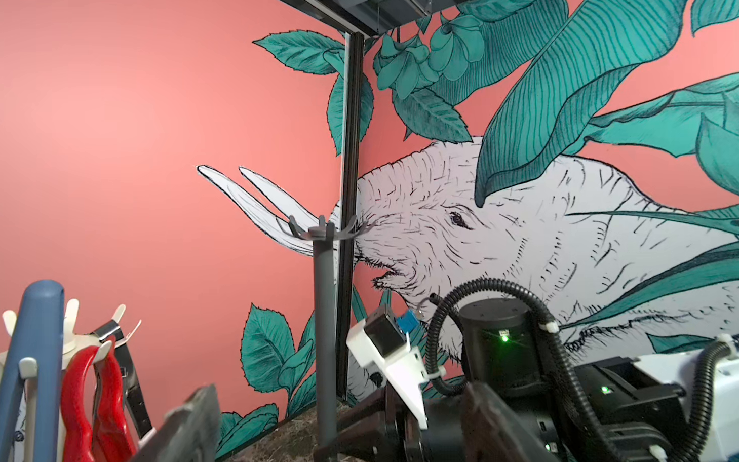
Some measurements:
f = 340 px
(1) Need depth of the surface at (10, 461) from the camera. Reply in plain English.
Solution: Seen from the camera, the surface at (10, 461) lies at a depth of 0.157 meters.
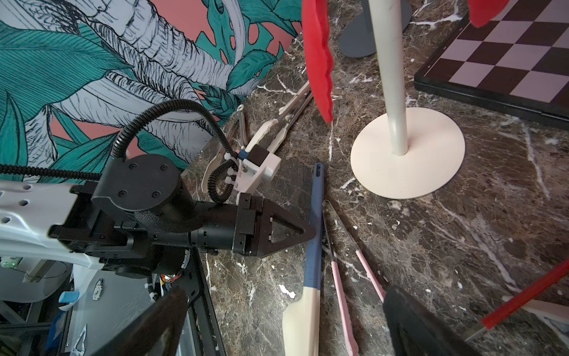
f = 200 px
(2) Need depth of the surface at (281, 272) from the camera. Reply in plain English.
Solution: Seen from the camera, the surface at (281, 272) lies at a depth of 0.317 meters.
